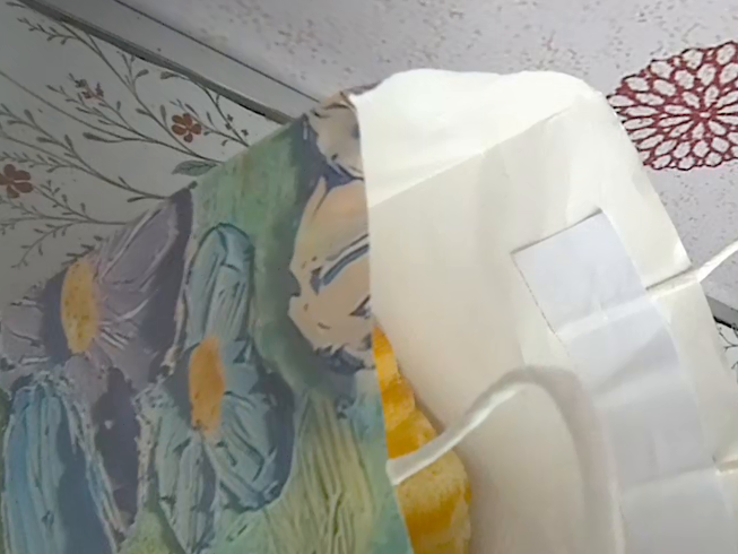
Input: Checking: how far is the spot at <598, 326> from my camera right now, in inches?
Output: 9.8 inches
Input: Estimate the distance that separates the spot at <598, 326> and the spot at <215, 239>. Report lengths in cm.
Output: 13.0 centimeters
